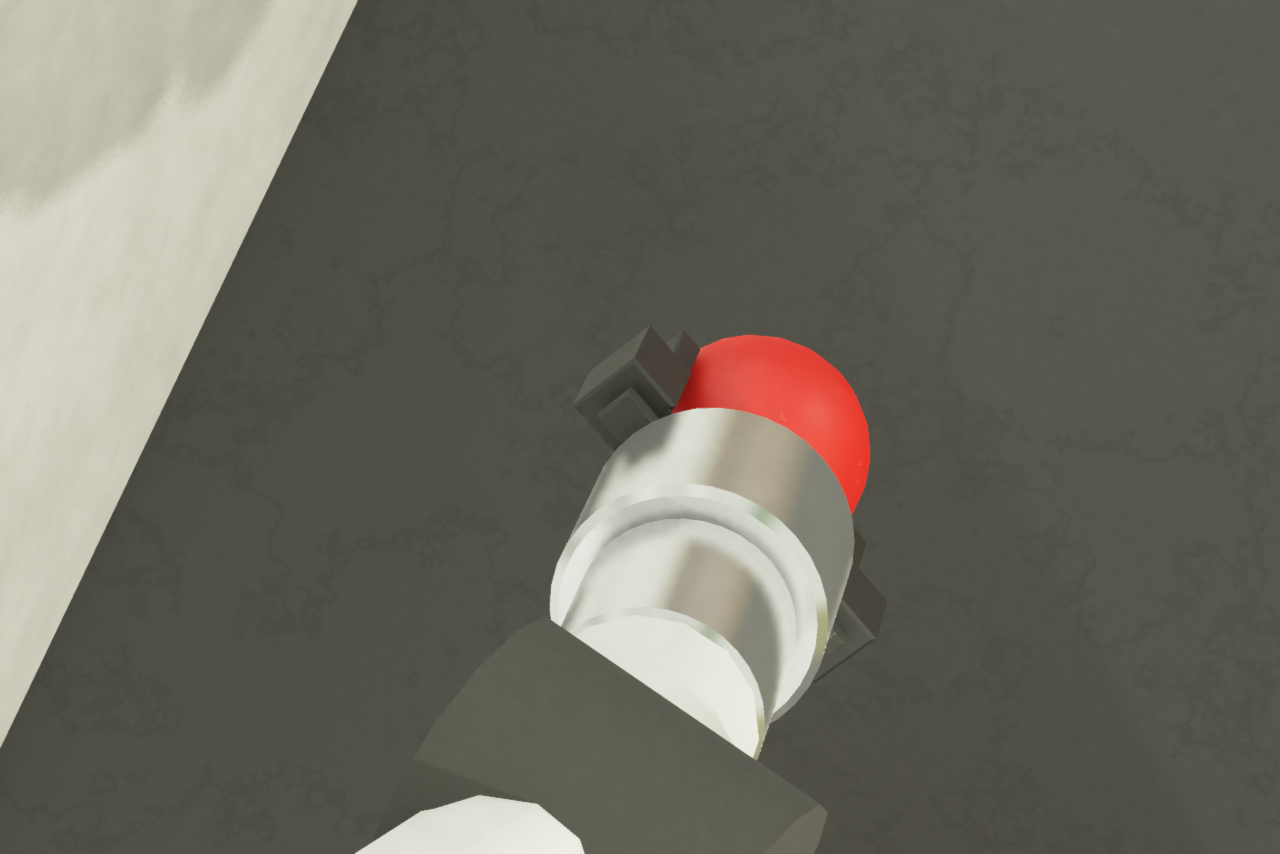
the spot at pixel (821, 373) camera distance - 1.3 m
the spot at pixel (1077, 702) camera range - 1.7 m
farther object (the spot at pixel (806, 414) | the spot at pixel (869, 562)) - the spot at pixel (869, 562)
distance from camera to the spot at pixel (319, 449) - 1.7 m
measured depth of the spot at pixel (735, 378) - 1.3 m
the spot at pixel (635, 737) camera distance - 1.1 m
the spot at pixel (806, 414) / the spot at pixel (319, 449) distance - 0.4 m
